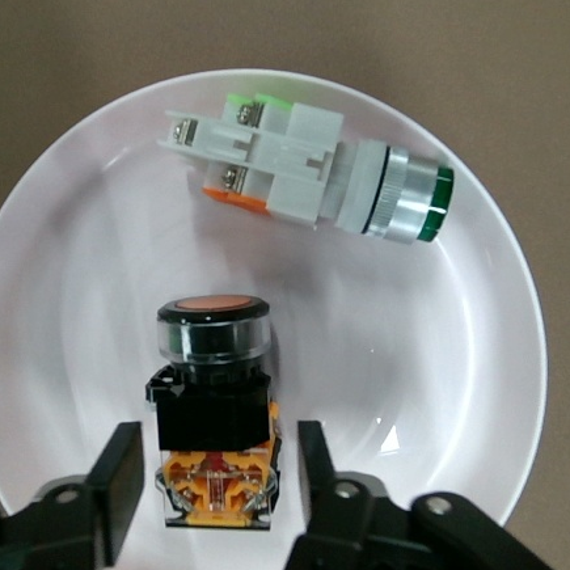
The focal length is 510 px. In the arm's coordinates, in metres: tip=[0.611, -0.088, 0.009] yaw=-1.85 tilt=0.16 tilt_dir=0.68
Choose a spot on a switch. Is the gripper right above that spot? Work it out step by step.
Switch: pixel (212, 378)
Going straight down, the gripper lands at: (218, 446)
Error right in the picture ≈ 0.002 m
Error up in the picture ≈ 0.027 m
Picture right, in the arm's axes = (cos(yaw), sin(yaw)) = (cos(-1.85), sin(-1.85)) = (-0.276, -0.961)
Picture up, in the arm's axes = (-sin(yaw), cos(yaw)) = (0.961, -0.276)
Move = error right × picture right + error up × picture up = 0.002 × (-0.276, -0.961) + 0.027 × (0.961, -0.276) = (0.025, -0.009) m
Goal = tip + move = (0.611, -0.088) + (0.025, -0.009) = (0.636, -0.097) m
Distance to move = √(0.025² + (-0.009)²) = 0.027 m
Lined up (within 0.02 m)? 0.027 ≥ 0.02, so no
